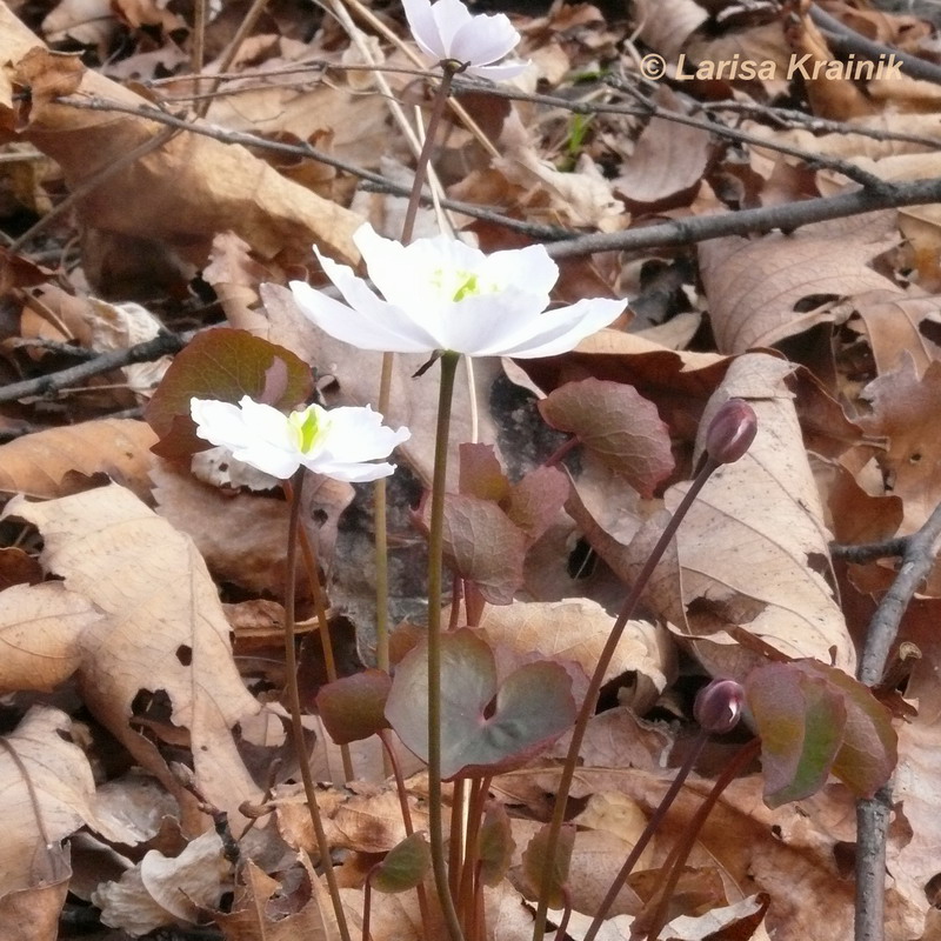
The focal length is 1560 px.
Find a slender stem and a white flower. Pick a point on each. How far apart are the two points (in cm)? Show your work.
Slender stem: pixel (384, 533), depth ≈ 19.1 cm
White flower: pixel (451, 300), depth ≈ 13.7 cm
Difference across the image ≈ 2.4 cm
Depth difference = 19.1 - 13.7 = 5.4 cm
Distance = √(difference across the image² + depth difference²) = √(2.4² + 5.4²) = 5.9 cm
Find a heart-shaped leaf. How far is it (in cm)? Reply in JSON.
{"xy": [480, 707], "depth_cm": 13.9}
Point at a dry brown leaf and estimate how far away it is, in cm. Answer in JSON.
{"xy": [151, 631], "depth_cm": 19.5}
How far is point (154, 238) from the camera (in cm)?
28.3
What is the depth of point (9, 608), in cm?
18.8
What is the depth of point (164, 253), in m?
0.287
